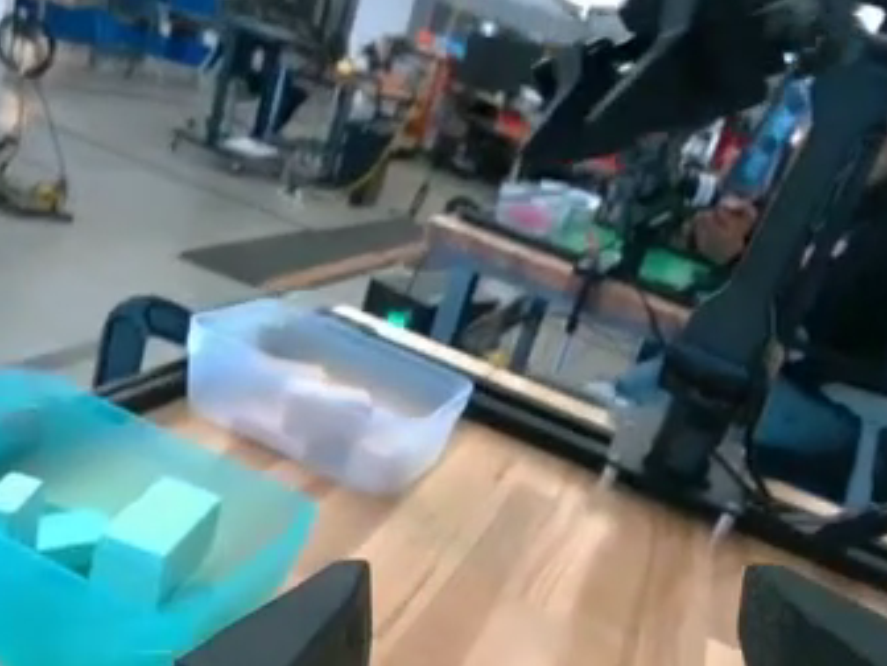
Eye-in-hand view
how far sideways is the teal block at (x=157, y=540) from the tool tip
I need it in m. 0.152 to the left
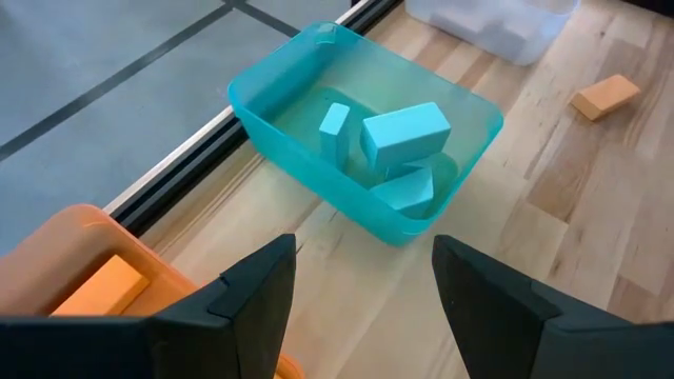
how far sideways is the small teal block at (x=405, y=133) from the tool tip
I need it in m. 0.038 to the right
